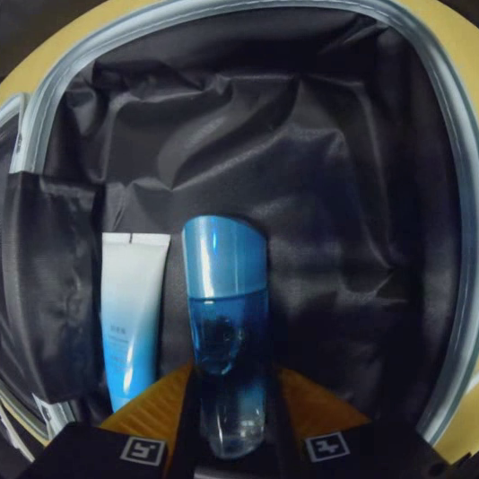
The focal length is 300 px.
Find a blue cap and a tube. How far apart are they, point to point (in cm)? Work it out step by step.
Blue cap: at (224, 245), depth ≈ 12.8 cm
Tube: at (144, 288), depth ≈ 16.3 cm
Difference across the image ≈ 5.2 cm
Depth difference = 16.3 − 12.8 = 3.5 cm
Straight-line distance = √(difference across the image² + depth difference²) = √(5.2² + 3.5²) = 6.3 cm
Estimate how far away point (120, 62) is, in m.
0.148
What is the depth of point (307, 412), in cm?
9.8
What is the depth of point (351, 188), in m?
0.136
